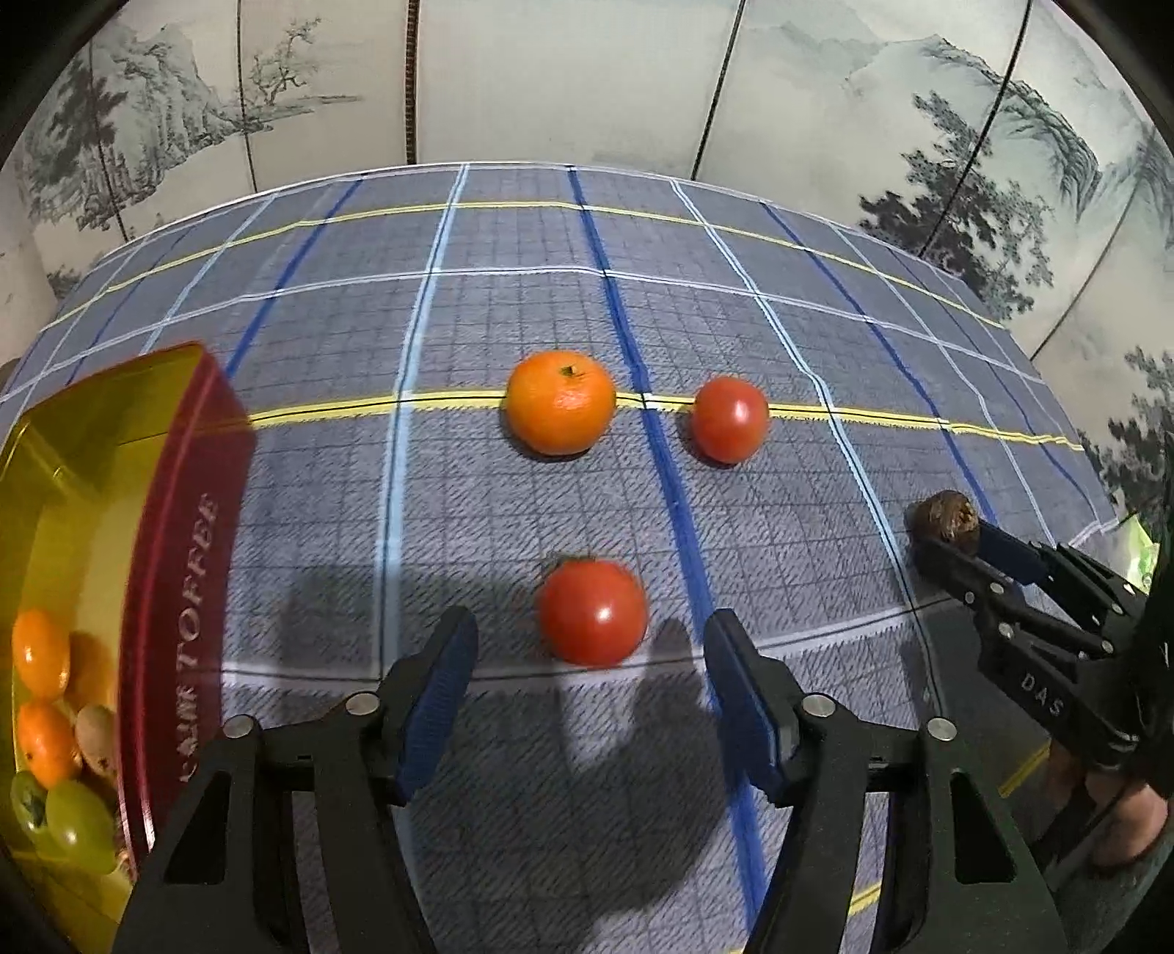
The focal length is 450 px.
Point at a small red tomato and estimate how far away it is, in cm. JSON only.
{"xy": [593, 607], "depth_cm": 11.1}
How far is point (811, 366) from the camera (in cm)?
22.6
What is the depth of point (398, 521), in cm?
14.4
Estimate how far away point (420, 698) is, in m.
0.076
